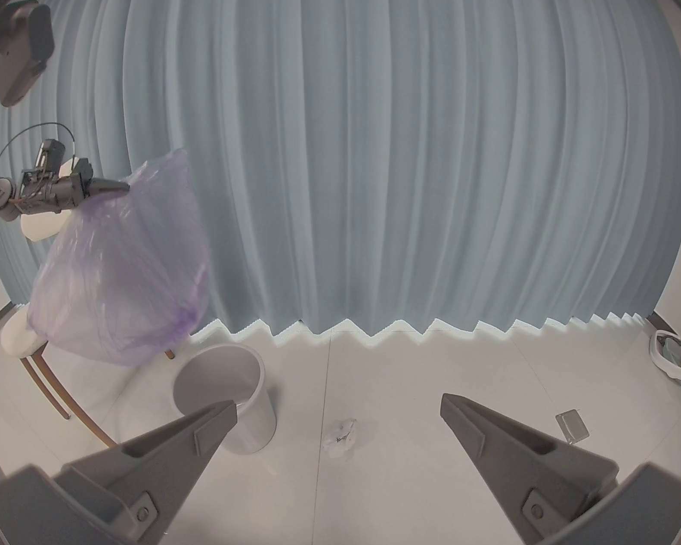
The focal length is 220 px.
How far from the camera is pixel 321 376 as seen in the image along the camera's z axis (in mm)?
666

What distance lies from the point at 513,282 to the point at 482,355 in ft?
0.968

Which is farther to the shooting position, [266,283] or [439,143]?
[266,283]

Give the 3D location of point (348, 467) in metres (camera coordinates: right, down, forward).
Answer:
(0.019, 0.459, 0.412)

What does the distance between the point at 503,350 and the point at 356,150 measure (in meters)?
0.835

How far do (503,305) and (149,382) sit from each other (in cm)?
140.9

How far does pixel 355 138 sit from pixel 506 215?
502 mm

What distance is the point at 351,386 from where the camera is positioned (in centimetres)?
62.1

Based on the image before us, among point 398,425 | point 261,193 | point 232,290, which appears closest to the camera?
point 398,425

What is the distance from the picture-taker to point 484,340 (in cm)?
72.7

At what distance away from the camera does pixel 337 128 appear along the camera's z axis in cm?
55.9

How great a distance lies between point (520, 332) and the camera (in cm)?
73.0

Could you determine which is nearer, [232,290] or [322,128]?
[322,128]

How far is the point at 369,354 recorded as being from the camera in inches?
28.81

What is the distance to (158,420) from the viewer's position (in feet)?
1.642

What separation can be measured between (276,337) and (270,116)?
0.756 meters

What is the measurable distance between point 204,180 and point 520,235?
1.022 metres

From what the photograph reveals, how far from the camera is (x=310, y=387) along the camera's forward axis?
2.065 feet

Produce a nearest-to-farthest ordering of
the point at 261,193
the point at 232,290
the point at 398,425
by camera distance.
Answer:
1. the point at 398,425
2. the point at 261,193
3. the point at 232,290

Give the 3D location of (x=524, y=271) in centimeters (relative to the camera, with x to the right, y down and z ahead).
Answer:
(66.7, -1.8, 66.9)

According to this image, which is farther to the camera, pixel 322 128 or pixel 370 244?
pixel 370 244

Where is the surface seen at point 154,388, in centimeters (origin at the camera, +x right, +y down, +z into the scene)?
(-69.7, 41.1, 60.9)

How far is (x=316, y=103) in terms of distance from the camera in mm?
501
